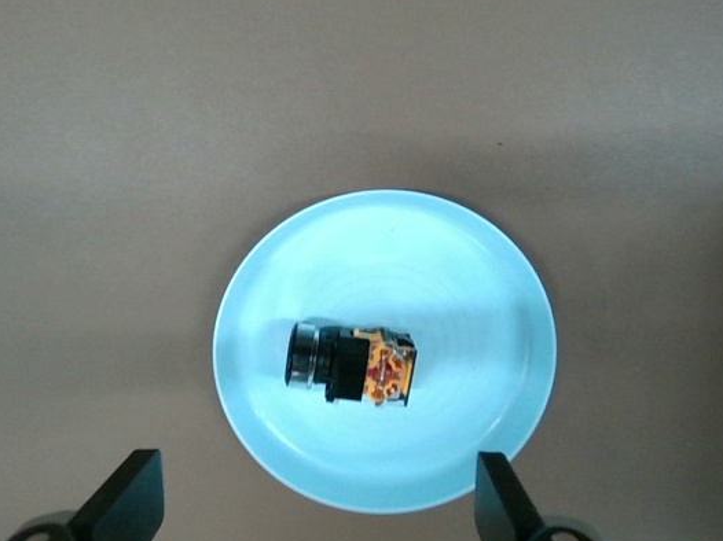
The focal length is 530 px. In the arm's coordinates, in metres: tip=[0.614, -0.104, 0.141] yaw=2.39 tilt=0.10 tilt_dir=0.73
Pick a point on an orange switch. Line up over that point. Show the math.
Orange switch: at (356, 365)
Where the gripper would land: (334, 358)
Offset right in the picture ≈ 0.011 m
Offset up in the picture ≈ -0.005 m
Picture right, in the arm's axes = (cos(yaw), sin(yaw)) = (cos(2.39), sin(2.39)) = (-0.731, 0.683)
Picture up, in the arm's axes = (-sin(yaw), cos(yaw)) = (-0.683, -0.731)
Move = offset right × picture right + offset up × picture up = 0.011 × (-0.731, 0.683) + (-0.005) × (-0.683, -0.731) = (-0.005, 0.011) m
Goal = tip + move = (0.614, -0.104) + (-0.005, 0.011) = (0.609, -0.093) m
Distance to move = √((-0.005)² + 0.011²) = 0.012 m
Lined up already (within 0.02 m)? 0.012 < 0.02, so yes
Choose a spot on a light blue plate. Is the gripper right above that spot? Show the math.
Light blue plate: at (487, 300)
Where the gripper would land: (334, 358)
Offset right in the picture ≈ 0.084 m
Offset up in the picture ≈ 0.024 m
Picture right, in the arm's axes = (cos(yaw), sin(yaw)) = (cos(2.39), sin(2.39)) = (-0.731, 0.683)
Picture up, in the arm's axes = (-sin(yaw), cos(yaw)) = (-0.683, -0.731)
Move = offset right × picture right + offset up × picture up = 0.084 × (-0.731, 0.683) + 0.024 × (-0.683, -0.731) = (-0.078, 0.040) m
Goal = tip + move = (0.614, -0.104) + (-0.078, 0.040) = (0.536, -0.064) m
Distance to move = √((-0.078)² + 0.040²) = 0.088 m
Lined up (within 0.02 m)? 0.088 ≥ 0.02, so no
